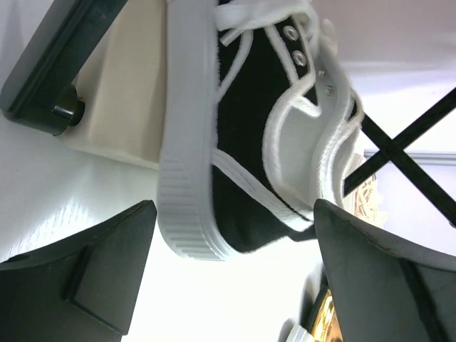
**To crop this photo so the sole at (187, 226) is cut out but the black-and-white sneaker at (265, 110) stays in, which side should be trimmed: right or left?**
Left.

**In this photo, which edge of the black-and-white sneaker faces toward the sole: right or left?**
Left.

